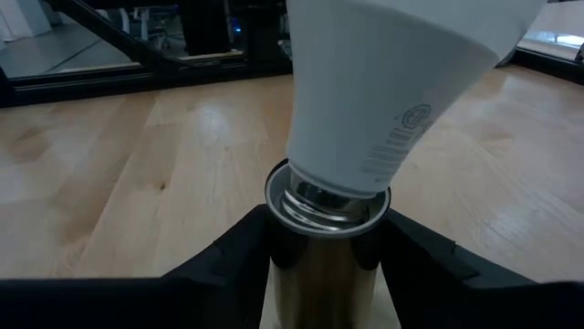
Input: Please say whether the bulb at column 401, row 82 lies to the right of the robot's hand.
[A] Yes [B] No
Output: A
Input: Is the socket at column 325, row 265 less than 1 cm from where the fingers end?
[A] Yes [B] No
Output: B
